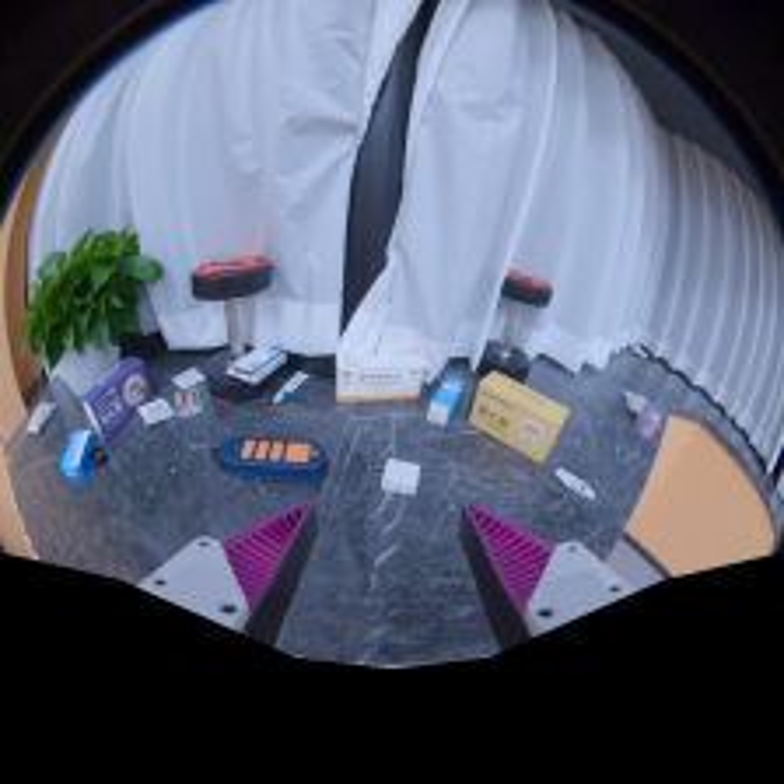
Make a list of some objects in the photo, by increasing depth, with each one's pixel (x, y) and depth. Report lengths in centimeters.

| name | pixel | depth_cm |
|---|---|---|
| small white box | [400, 477] | 44.1 |
| red black stool | [239, 278] | 44.8 |
| small white box | [152, 414] | 48.0 |
| yellow box | [526, 421] | 51.0 |
| blue white box | [257, 365] | 55.2 |
| blue white box | [442, 404] | 58.2 |
| small white box | [187, 379] | 60.4 |
| small white box | [400, 376] | 61.5 |
| red black stool | [502, 355] | 78.0 |

